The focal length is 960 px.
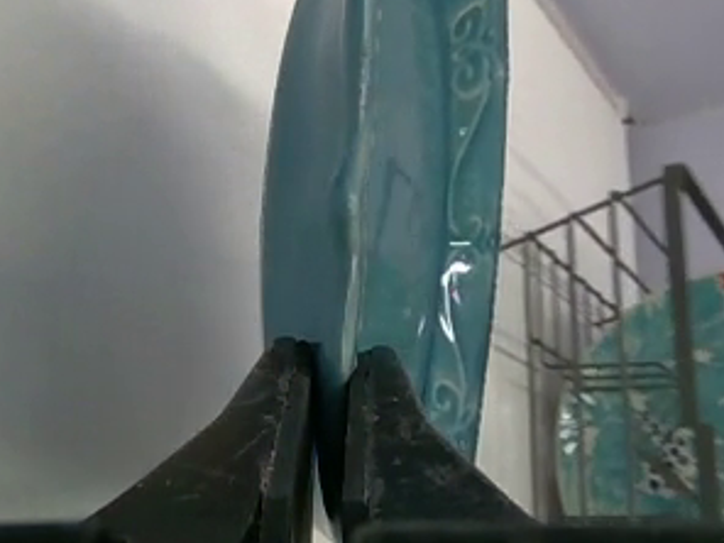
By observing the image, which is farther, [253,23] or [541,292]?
[541,292]

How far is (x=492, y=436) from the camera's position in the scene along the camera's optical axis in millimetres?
505

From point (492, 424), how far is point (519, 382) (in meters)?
0.052

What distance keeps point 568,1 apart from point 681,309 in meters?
0.383

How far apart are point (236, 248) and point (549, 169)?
373 mm

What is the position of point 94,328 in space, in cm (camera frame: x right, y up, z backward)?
(-7.7, -1.6, -27.6)

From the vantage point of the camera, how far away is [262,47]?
1.233 ft

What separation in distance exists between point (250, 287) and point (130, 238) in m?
0.061

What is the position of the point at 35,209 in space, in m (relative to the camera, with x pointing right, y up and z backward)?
(-0.090, 0.017, -0.265)

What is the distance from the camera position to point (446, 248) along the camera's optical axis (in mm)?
237

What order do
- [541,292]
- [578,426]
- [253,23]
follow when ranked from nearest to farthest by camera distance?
[253,23] < [578,426] < [541,292]

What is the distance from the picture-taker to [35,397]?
10.06 inches

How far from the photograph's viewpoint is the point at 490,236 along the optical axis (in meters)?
0.255

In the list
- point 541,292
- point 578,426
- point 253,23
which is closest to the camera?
point 253,23

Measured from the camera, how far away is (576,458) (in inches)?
20.45

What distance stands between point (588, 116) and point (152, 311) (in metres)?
0.555

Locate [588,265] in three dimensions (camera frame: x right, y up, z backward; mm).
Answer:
(167, 5, -704)

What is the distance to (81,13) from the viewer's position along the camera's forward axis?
29.2 cm

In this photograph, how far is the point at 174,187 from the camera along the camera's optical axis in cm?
31.7

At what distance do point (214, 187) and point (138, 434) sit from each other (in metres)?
0.094

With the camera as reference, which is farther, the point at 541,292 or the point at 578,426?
the point at 541,292

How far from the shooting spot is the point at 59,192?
27.3cm
